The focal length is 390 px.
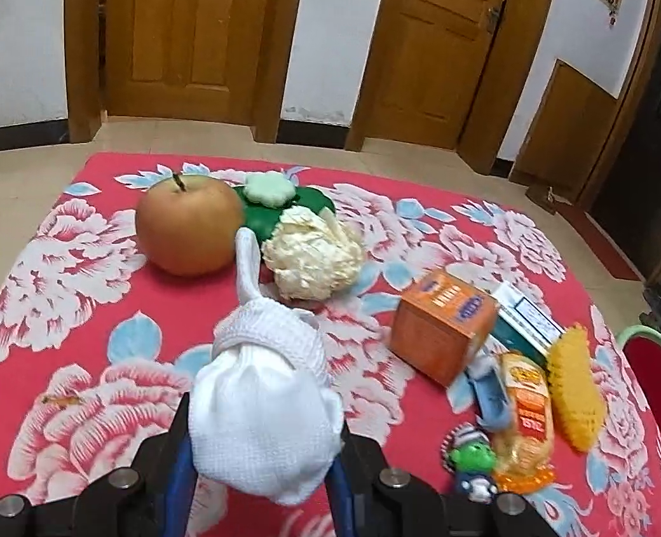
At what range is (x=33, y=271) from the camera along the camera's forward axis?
21.4cm

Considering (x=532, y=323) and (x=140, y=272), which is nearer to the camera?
(x=140, y=272)

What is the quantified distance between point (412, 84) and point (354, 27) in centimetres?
62.1

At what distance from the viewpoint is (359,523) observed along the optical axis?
6.6cm

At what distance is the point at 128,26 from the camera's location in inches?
57.63

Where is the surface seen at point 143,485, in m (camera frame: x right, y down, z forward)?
(-0.038, 0.045, 0.065)

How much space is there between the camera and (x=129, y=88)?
1.673 meters

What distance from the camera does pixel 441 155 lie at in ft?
7.491

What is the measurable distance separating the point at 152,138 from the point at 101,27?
72.7 cm

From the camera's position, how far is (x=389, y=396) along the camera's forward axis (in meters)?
0.216

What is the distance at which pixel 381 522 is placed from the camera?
6.7 cm

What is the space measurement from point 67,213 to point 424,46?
7.033ft

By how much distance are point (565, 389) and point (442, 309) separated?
107 millimetres

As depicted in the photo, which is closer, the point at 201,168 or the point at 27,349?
the point at 27,349

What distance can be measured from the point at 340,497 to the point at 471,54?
2505 millimetres

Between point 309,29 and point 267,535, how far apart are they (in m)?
1.773

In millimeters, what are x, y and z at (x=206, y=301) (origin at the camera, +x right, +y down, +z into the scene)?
(-78, 20, 236)

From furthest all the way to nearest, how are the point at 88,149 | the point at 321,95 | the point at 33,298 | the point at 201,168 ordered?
the point at 321,95, the point at 88,149, the point at 201,168, the point at 33,298

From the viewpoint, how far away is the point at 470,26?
1862mm

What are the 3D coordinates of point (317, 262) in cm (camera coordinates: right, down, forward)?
(-0.7, -0.4, 22.7)

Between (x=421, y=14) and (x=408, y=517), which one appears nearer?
(x=408, y=517)

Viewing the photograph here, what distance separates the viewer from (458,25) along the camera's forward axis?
1.839 m

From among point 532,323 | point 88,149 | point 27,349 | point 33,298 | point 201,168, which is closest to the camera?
point 27,349
